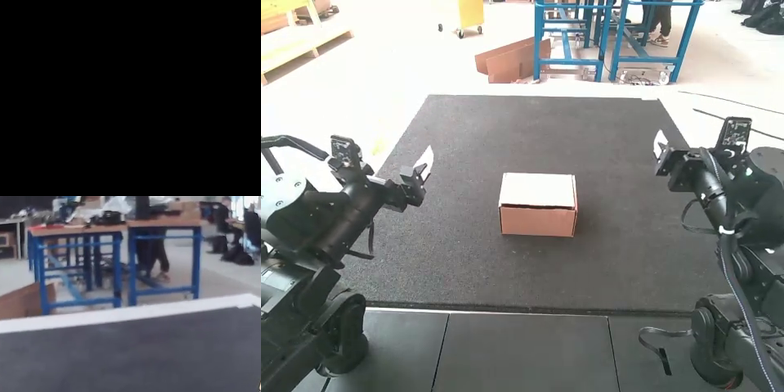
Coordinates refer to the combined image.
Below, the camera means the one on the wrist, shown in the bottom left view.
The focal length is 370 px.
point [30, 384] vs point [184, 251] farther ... point [184, 251]
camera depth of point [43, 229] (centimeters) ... 288
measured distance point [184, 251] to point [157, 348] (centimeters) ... 627
